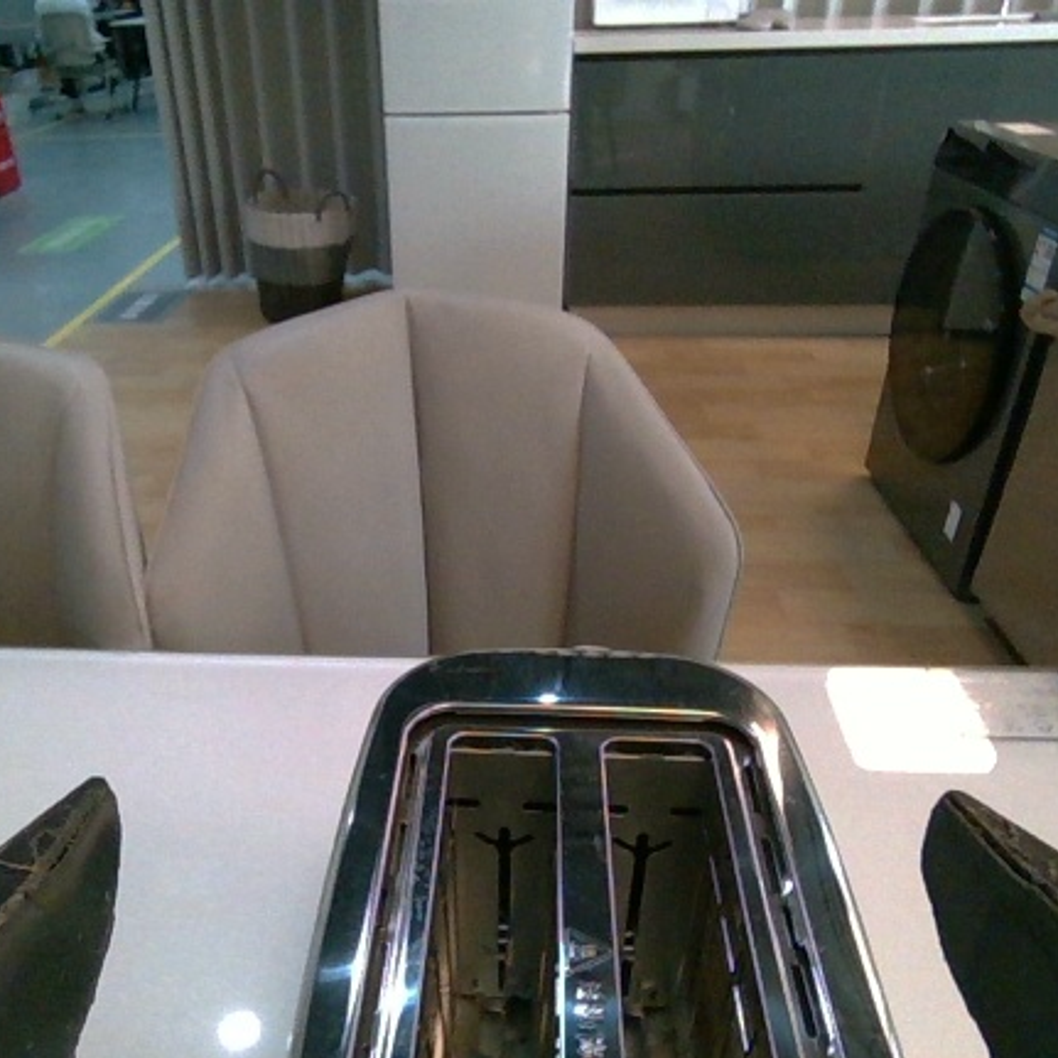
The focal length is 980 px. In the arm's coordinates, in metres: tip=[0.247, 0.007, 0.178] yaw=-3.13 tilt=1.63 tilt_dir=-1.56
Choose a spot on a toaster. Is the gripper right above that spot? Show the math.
Toaster: pixel (369, 985)
Going straight down, the gripper lands: below the image
Error right in the image ~ -0.031 m
Error up in the image ~ 0.106 m
Image right, in the arm's axes = (cos(yaw), sin(yaw)) = (cos(-3.13), sin(-3.13)) = (-1.000, -0.012)
Image up, in the arm's axes = (-sin(yaw), cos(yaw)) = (0.012, -1.000)
Move = error right * image right + error up * image up = -0.031 * (-1.000, -0.012) + 0.106 * (0.012, -1.000) = (0.032, -0.106) m
Target = tip + move = (0.247, 0.007) + (0.032, -0.106) = (0.279, -0.099) m
Distance to move = sqrt(0.032**2 + (-0.106)**2) = 0.111 m
Lined up (within 0.02 m)? 0.111 >= 0.02, so no
